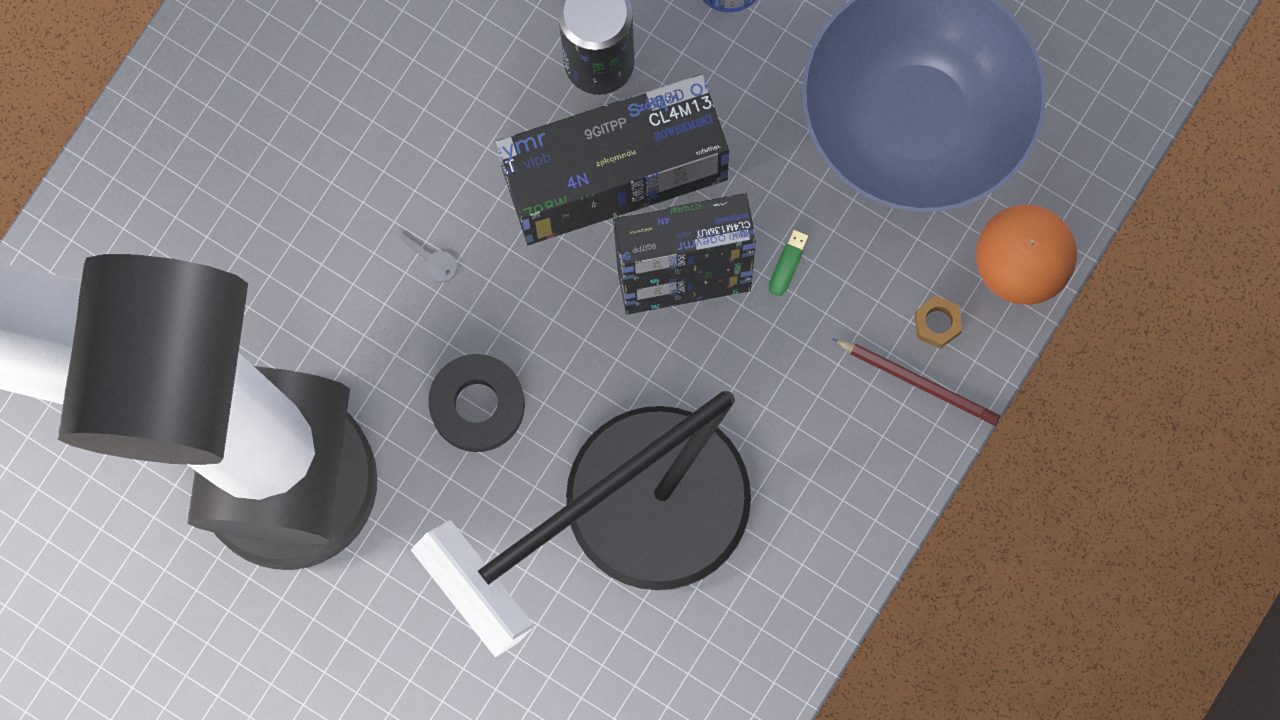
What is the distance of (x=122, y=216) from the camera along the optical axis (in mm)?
2562

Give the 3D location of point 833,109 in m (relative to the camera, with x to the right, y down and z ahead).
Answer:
(0.144, -0.186, 2.550)

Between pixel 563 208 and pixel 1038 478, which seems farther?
pixel 1038 478

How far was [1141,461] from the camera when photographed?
3443 mm

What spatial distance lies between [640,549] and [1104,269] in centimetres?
111.5

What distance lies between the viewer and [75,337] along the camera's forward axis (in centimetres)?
204.1

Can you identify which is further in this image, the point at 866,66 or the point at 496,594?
the point at 866,66

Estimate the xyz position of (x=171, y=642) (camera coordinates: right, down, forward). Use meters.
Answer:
(-0.341, 0.206, 2.504)

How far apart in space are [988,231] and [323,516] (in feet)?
1.734

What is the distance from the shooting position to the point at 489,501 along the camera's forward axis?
2520mm

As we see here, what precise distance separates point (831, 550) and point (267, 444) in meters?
0.479

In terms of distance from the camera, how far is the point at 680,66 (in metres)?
2.579

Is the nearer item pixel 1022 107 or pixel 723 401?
pixel 723 401

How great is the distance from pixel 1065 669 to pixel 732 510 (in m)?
0.993

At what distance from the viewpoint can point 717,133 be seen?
2.473 metres

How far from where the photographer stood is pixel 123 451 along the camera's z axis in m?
2.070

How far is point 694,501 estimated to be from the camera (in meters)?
2.500
